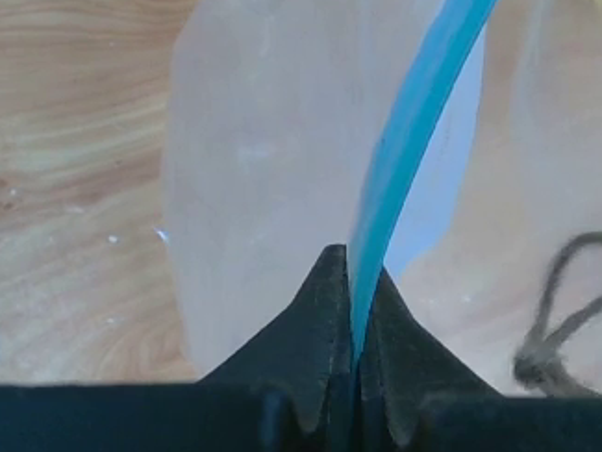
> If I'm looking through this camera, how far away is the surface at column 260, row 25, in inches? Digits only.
14.4
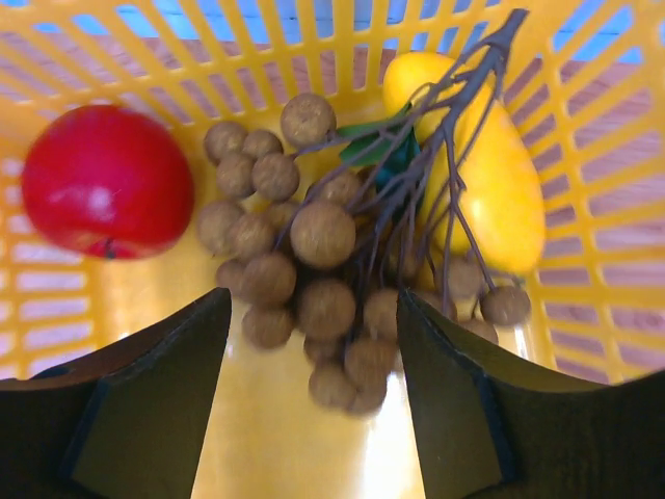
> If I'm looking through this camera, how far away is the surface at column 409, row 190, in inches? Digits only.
6.6
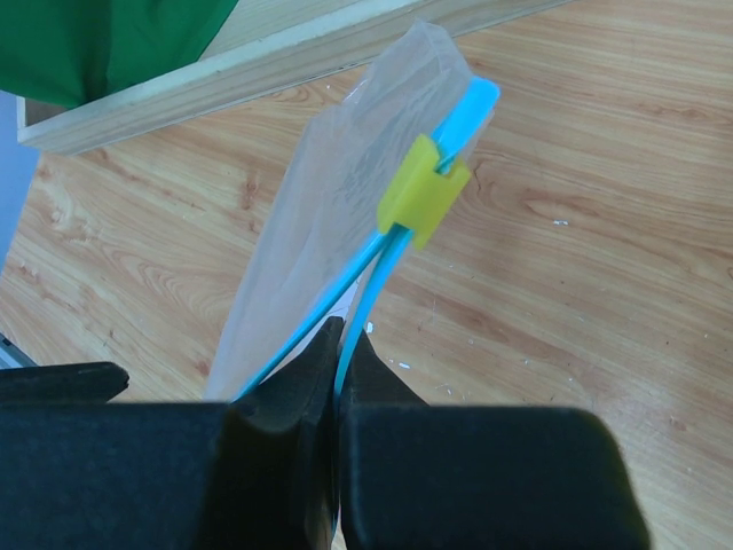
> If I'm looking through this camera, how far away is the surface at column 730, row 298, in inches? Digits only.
10.3
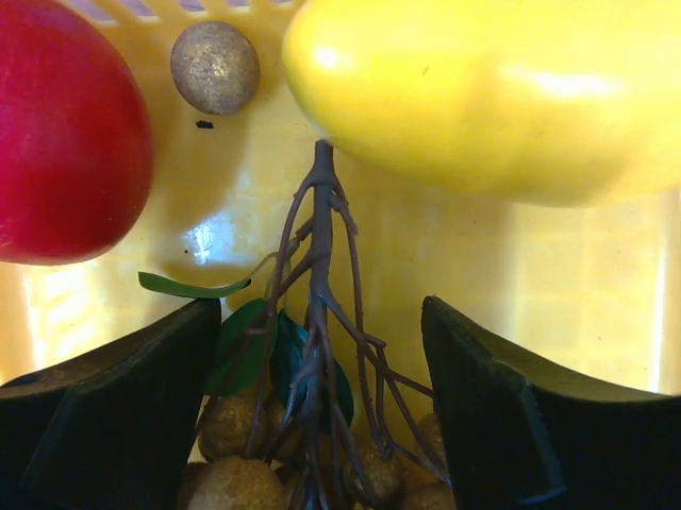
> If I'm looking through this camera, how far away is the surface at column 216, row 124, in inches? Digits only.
5.7
